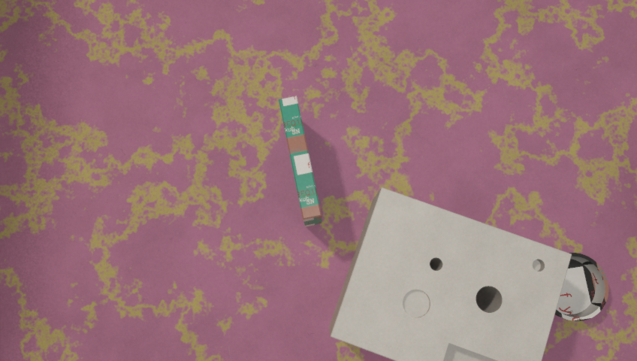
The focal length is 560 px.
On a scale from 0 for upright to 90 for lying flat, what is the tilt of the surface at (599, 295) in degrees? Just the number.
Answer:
6
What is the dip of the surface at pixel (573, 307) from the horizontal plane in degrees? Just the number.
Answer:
0
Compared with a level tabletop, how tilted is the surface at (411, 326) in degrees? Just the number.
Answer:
0
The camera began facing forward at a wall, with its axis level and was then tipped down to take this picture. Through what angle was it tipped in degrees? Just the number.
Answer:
81
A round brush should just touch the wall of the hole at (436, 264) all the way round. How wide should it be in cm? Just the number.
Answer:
1
